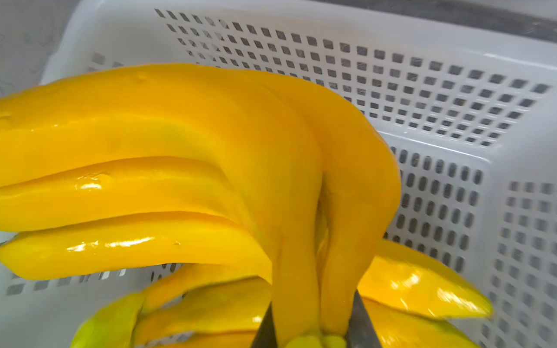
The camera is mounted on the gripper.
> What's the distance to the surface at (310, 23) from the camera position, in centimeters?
About 15.8 centimeters.
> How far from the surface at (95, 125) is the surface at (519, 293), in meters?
The distance is about 0.241 meters.
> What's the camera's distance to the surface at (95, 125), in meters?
Somewhere near 0.108 meters.
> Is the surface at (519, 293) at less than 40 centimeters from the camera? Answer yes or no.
yes
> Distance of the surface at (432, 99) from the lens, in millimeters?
Estimated at 176 millimeters.
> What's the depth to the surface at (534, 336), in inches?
It's about 6.3 inches away.
